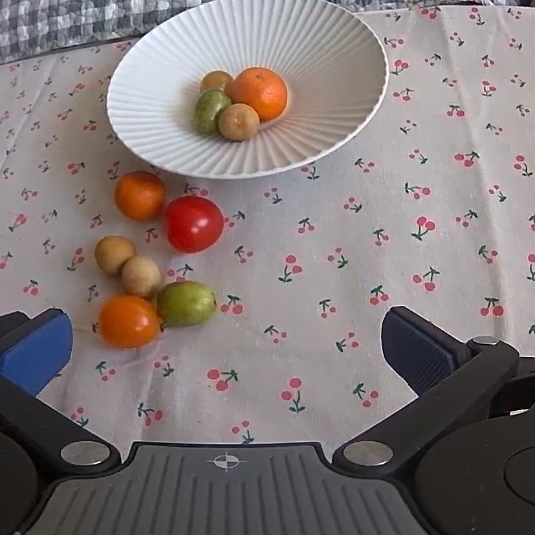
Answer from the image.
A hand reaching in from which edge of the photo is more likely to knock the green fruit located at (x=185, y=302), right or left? left
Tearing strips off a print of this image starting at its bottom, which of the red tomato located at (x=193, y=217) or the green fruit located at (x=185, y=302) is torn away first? the green fruit
